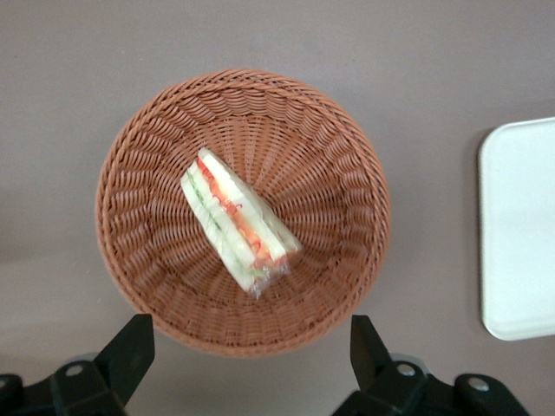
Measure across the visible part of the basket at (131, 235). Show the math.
Actual size ≈ 28.9 cm
Edges: (133, 116), (354, 309)
Size in pixels = √((354 − 133)² + (309 − 116)²) = 293 px
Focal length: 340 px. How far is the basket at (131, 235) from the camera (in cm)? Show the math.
Distance = focal length × actual size ÷ size in pixels = 340 × 28.9 ÷ 293 = 33.5 cm
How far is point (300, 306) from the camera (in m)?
0.383
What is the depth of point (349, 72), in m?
0.360
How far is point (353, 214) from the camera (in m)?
0.364
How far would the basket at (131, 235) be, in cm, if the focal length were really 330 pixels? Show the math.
Distance = focal length × actual size ÷ size in pixels = 330 × 28.9 ÷ 293 = 32.5 cm
